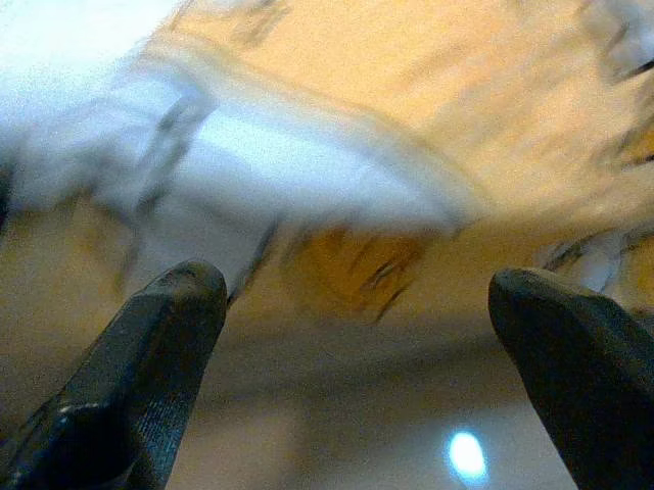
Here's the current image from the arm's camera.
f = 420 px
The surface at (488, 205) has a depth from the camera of 30.7cm.
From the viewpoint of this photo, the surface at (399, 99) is 27.5cm away.
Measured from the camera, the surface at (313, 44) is 26.9cm away.
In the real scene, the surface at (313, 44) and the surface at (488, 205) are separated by 17.0cm, point to point.
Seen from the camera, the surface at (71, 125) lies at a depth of 25.9cm.
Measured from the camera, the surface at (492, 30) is 27.9cm away.
